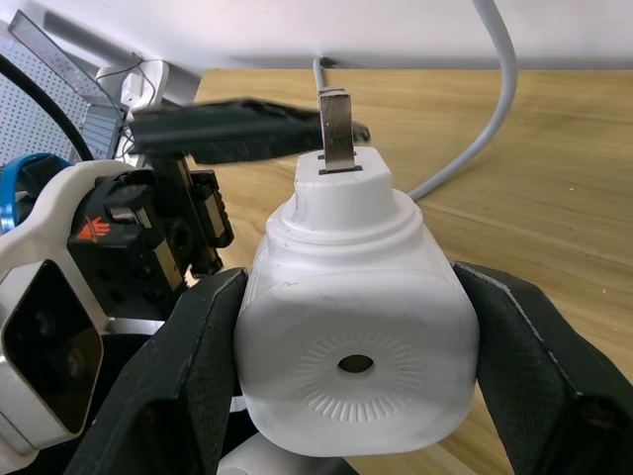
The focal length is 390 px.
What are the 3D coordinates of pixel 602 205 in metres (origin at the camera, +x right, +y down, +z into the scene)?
(0.158, -0.018, 0.208)

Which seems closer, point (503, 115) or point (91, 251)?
point (91, 251)

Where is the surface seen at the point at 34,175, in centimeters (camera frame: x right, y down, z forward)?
(-10.4, -2.3, 14.1)

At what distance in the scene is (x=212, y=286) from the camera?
0.279ft

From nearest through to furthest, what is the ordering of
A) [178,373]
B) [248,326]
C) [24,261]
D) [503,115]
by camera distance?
[178,373] → [248,326] → [24,261] → [503,115]

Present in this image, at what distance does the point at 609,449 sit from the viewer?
0.06 metres

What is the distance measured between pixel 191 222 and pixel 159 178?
0.02 meters

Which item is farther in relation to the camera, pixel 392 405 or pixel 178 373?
pixel 392 405

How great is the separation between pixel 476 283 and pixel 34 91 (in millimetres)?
183

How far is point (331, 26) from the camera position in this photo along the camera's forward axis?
340 millimetres

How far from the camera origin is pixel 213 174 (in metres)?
0.16

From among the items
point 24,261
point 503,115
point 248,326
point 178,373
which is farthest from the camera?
point 503,115

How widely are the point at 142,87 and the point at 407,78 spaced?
0.73 m

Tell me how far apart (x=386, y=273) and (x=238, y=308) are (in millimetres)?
35

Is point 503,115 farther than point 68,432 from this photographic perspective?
Yes

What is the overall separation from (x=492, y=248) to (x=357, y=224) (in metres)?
0.19

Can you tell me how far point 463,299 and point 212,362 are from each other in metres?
0.05

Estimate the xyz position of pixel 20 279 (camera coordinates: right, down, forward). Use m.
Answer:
(-0.080, 0.011, 0.104)

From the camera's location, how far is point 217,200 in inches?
6.49

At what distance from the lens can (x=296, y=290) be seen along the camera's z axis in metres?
0.08

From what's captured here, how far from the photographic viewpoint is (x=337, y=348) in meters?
0.08

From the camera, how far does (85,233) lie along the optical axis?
0.12 metres

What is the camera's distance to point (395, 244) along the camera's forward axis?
0.08 m
